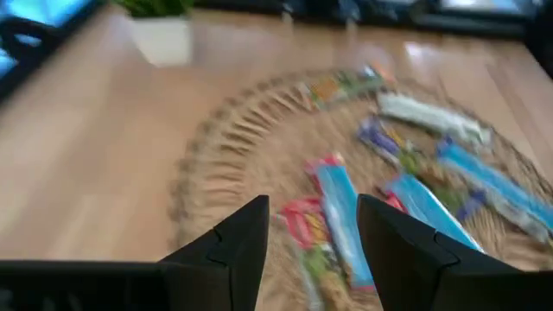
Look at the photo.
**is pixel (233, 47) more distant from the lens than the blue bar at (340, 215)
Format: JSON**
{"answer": true}

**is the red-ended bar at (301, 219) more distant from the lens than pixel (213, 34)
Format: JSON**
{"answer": false}

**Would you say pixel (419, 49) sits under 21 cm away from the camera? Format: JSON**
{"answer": false}

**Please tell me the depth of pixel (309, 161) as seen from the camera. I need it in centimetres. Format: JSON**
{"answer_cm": 29.6}

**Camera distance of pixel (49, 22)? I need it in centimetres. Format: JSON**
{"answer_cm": 38.9}

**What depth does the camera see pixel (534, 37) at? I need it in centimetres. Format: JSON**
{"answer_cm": 47.0}

